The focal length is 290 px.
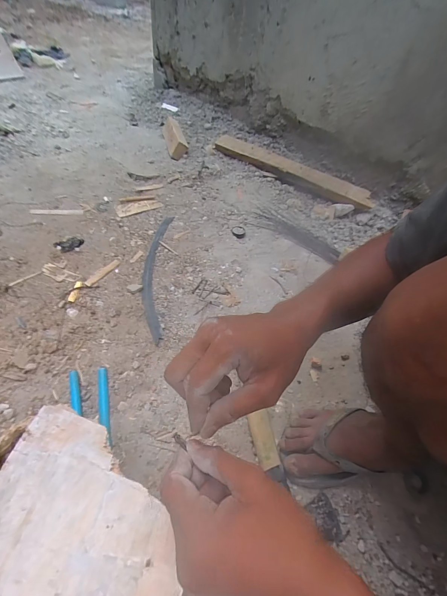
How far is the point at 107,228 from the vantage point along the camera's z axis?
2.585 feet

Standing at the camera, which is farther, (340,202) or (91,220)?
(340,202)

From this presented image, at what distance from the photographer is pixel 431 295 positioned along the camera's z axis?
0.512ft

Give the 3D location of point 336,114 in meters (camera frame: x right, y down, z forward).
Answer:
(0.354, -0.577, 0.920)

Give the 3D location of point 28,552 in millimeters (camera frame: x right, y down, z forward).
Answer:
(-199, 259, 297)

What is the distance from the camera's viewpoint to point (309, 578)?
0.17 metres

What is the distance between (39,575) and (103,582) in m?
0.07

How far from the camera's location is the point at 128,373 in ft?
1.74

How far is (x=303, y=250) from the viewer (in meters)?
0.77

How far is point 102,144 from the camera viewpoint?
46.57 inches

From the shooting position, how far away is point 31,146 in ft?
3.67

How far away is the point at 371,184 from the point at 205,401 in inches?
38.03

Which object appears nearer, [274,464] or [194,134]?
[274,464]

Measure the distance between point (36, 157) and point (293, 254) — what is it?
99.4 centimetres

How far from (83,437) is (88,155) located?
1.05 meters

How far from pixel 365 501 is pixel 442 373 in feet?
1.29

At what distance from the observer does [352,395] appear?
0.54 m

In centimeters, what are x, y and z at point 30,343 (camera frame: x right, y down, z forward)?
(-36.0, 8.5, 54.5)

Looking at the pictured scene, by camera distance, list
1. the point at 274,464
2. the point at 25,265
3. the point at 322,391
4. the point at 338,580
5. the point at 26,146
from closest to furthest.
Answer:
the point at 338,580 < the point at 274,464 < the point at 322,391 < the point at 25,265 < the point at 26,146

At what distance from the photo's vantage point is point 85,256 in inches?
28.09

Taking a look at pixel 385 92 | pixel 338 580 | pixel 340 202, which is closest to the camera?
pixel 338 580

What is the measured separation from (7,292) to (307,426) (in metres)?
0.65

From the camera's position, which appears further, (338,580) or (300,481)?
(300,481)
